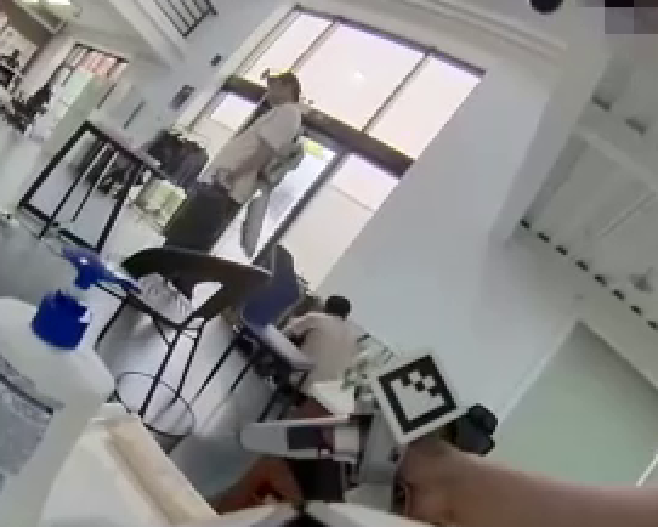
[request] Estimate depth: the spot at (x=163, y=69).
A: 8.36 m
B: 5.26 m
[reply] B: 5.26 m
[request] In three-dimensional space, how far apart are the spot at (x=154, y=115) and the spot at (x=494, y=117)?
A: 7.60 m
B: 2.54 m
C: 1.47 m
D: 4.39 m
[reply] D: 4.39 m
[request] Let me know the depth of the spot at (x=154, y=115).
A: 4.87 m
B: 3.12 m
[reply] A: 4.87 m
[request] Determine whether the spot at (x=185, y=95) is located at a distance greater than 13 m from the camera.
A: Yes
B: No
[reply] B: No
